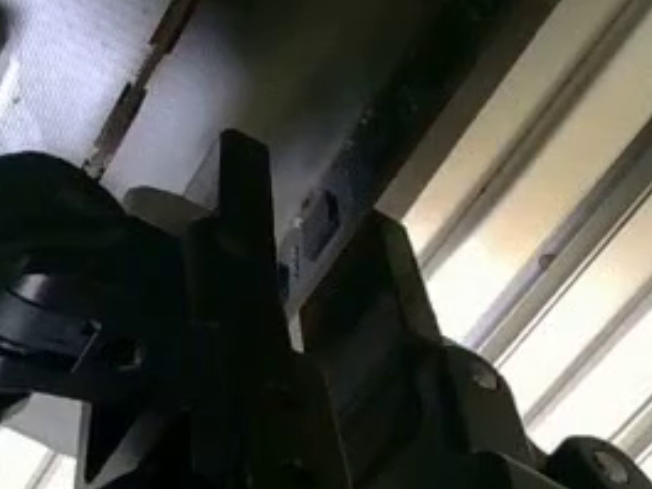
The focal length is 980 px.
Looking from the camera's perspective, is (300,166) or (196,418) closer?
(196,418)

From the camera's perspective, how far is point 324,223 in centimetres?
16.6

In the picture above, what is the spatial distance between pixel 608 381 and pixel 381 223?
7.3 cm

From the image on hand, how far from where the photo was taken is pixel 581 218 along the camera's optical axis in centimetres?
18.1

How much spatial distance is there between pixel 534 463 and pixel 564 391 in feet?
0.301

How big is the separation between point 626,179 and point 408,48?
0.049m

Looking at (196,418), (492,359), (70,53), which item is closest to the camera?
(196,418)

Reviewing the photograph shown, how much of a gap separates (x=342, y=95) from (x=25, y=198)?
0.070 m

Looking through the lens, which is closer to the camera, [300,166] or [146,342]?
[146,342]

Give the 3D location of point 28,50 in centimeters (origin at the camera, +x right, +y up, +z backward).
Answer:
(-4.7, 3.1, -15.2)

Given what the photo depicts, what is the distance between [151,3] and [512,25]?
2.25 inches

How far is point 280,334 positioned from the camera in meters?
0.101

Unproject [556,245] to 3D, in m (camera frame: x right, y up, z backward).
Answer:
(0.042, 0.000, -0.183)

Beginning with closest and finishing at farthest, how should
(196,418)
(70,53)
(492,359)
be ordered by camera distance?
(196,418), (70,53), (492,359)

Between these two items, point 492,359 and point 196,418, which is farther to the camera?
point 492,359

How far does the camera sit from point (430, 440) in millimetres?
109

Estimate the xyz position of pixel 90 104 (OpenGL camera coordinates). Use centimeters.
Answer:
(-3.8, 2.3, -15.6)

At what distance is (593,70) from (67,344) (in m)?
0.105

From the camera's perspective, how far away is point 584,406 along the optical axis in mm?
201

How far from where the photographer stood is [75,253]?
0.344 ft

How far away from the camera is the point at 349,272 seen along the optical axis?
150mm

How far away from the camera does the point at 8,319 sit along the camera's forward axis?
9.8 cm

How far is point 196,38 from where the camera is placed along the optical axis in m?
0.153
